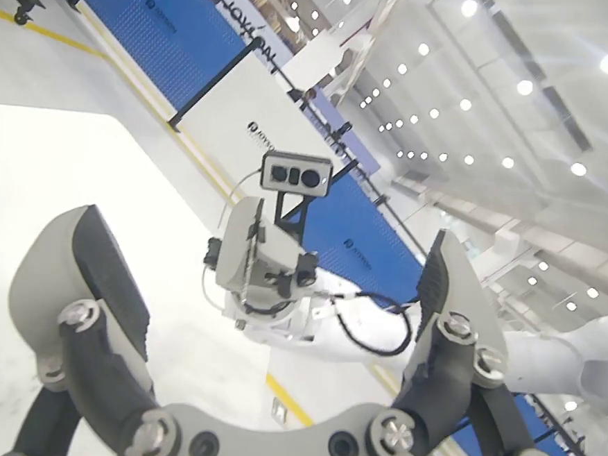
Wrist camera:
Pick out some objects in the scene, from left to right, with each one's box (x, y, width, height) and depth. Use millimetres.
white partition panel: [180, 53, 163, 156]; 3250 mm
blue partition panel: [304, 175, 118, 127]; 3468 mm

